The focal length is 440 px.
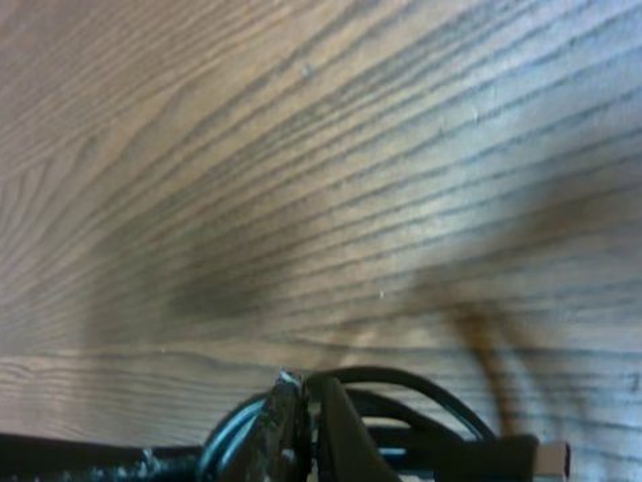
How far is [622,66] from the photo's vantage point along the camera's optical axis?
4.47 inches

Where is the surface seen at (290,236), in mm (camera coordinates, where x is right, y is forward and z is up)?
(-12, 178, 2)

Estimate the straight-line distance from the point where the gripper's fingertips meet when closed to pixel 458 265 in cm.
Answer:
7.3

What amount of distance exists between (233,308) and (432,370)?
9.4 centimetres

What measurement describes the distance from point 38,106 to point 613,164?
0.968 feet

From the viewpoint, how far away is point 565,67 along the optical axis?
0.12 m

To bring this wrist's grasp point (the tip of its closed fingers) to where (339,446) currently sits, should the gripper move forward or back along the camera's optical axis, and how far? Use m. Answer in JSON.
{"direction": "back", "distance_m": 0.032}

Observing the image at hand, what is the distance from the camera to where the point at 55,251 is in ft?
0.90

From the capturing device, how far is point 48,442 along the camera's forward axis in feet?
0.39

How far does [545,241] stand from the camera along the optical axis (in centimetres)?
13.0

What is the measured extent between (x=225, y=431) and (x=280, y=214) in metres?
0.09

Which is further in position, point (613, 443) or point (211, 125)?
point (211, 125)

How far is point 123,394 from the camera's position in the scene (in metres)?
0.26

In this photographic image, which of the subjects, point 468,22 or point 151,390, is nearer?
point 468,22

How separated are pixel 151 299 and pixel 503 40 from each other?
0.654ft

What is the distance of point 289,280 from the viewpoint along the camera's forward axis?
7.14 inches

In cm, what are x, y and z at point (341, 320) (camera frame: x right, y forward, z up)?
(0.8, 17.2, -3.1)

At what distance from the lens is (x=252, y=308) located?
19.5 cm

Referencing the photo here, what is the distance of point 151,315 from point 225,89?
0.415ft

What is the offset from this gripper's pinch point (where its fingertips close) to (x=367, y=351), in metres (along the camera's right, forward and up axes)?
(0.018, 0.073, -0.008)

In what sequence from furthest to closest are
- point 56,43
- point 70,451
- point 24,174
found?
point 24,174 > point 56,43 > point 70,451

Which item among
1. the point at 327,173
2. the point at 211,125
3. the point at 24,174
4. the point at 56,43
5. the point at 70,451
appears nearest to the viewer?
the point at 70,451

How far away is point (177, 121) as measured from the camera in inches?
7.91

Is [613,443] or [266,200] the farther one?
[266,200]

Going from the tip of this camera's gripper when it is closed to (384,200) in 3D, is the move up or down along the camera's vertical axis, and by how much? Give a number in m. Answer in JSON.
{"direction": "up", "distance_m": 0.049}

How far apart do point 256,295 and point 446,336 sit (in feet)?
0.28

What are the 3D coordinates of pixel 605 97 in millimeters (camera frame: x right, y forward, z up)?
(77, 116, 39)
